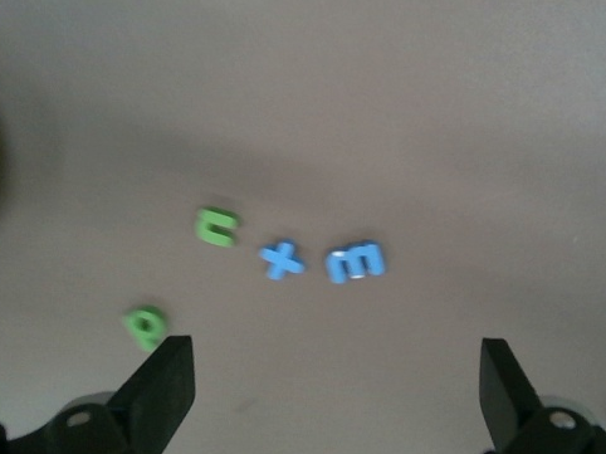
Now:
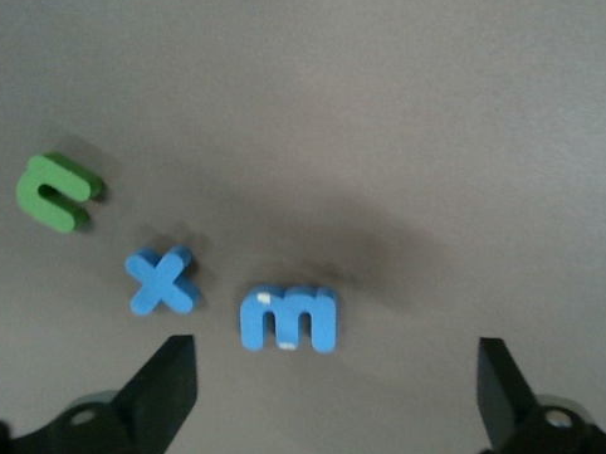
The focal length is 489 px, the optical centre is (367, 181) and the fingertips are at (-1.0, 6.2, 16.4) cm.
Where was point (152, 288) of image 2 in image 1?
[278, 264]
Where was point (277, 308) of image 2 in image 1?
[346, 257]
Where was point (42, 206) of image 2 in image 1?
[211, 235]
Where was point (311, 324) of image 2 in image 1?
[367, 261]
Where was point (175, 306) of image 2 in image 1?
[293, 270]
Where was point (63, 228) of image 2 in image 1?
[225, 244]
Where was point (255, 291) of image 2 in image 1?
[331, 251]
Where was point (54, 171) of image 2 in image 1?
[212, 215]
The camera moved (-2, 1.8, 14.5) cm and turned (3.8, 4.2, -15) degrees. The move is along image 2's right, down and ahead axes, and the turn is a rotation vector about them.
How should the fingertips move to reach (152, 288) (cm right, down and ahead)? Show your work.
In image 1: (278, 264)
Lens distortion: small
Without the rotation = (278, 264) rotated by (-3.8, -4.2, 15) degrees = (216, 268)
Disparity in x = 216 - 152 = 64 px
Pixels from centre = 216 - 367 = -151 px
Depth = (focal length * move right - pixels from centre * move ahead) / disparity = (489 * (-2) - (-151) * 14.5) / 64 = (-978 - (-2189.5)) / 64 = 1211.5 / 64 = 18.9 cm
Right of the camera = (x - centre x) * depth / focal length = (152 - 367) * 18.9 / 489 = -8.3 cm
Down from the camera = (y - centre y) * depth / focal length = (288 - 181) * 18.9 / 489 = 4.1 cm
Offset = (right, down, depth) - fingertips = (-8.3, 4.1, 18.9) - (-1.0, 6.2, 16.4) = (-7.3, -2.1, 2.5) cm
Between the fingers? no
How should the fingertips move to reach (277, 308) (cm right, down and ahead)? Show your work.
In image 1: (346, 257)
Lens distortion: small
Without the rotation = (346, 257) rotated by (-3.8, -4.2, 15) degrees = (286, 278)
Disparity in y = 278 - 308 = -30 px
Pixels from centre = 278 - 181 = 97 px
Depth = (focal length * move down - pixels from centre * move ahead) / disparity = (489 * 1.8 - 97 * 14.5) / (-30) = (880.2 - 1406.5) / (-30) = -526.3 / (-30) = 17.5 cm
Right of the camera = (x - centre x) * depth / focal length = (277 - 367) * 17.5 / 489 = -3.2 cm
Down from the camera = (y - centre y) * depth / focal length = (308 - 181) * 17.5 / 489 = 4.5 cm
Offset = (right, down, depth) - fingertips = (-3.2, 4.5, 17.5) - (-1.0, 6.2, 16.4) = (-2.2, -1.7, 1.1) cm
Between the fingers? maybe
